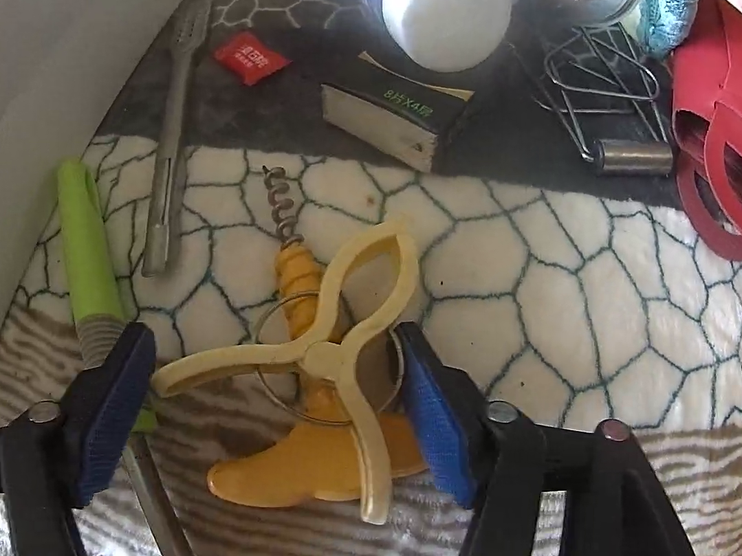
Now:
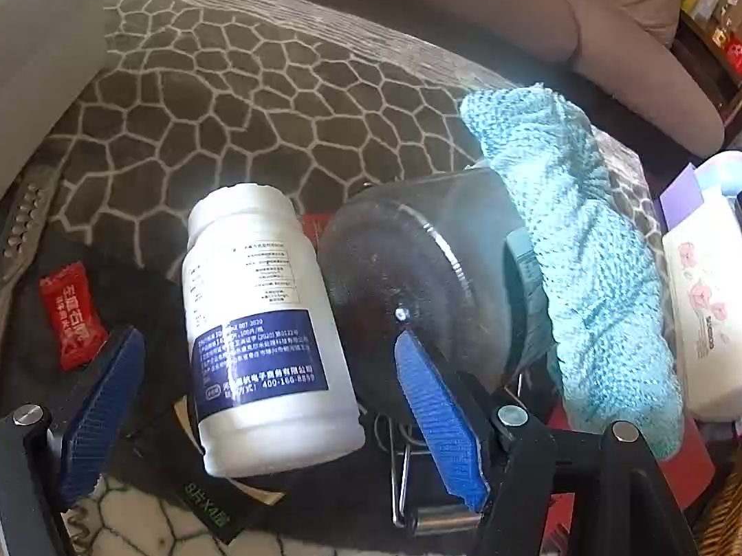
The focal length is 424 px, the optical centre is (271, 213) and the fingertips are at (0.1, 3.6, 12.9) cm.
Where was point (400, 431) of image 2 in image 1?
[554, 88]
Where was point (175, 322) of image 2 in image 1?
[338, 45]
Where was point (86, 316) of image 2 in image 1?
[263, 52]
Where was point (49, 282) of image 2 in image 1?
[223, 49]
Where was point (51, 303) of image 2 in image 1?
[228, 58]
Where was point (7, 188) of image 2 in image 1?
[163, 26]
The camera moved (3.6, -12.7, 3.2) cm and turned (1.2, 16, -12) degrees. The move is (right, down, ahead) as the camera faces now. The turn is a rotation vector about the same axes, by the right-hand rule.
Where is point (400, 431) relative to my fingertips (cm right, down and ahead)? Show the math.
Match in image 1: (554, 88)
Lens distortion: too large to triangulate
Depth ≈ 16.6 cm
Right of the camera ≈ 5.8 cm
Down from the camera ≈ 9.8 cm
From the fingertips = (right, down, depth) - fingertips = (5.8, 9.8, 16.6) - (0.1, 3.6, 12.9) = (5.7, 6.2, 3.7) cm
Would closing now pinch that exact spot? no
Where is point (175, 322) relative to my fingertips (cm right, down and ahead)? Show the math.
Match in image 1: (338, 45)
Lens distortion: small
Without the rotation = (338, 45) rotated by (-1.2, -16, 12) degrees = (251, 63)
Parallax in y = 63 - 322 = -259 px
Pixels from centre = 63 - 213 = -150 px
Depth = (focal length × move down - pixels from centre × move ahead) / parallax = (424 × (-12.7) - (-150) × 3.2) / (-259) = (-5384.8 - (-480)) / (-259) = -4904.8 / (-259) = 18.9 cm
Right of the camera ≈ -4.5 cm
Down from the camera ≈ 5.1 cm
From the fingertips = (right, down, depth) - fingertips = (-4.5, 5.1, 18.9) - (0.1, 3.6, 12.9) = (-4.6, 1.5, 6.0) cm
Would closing now pinch that exact spot? no
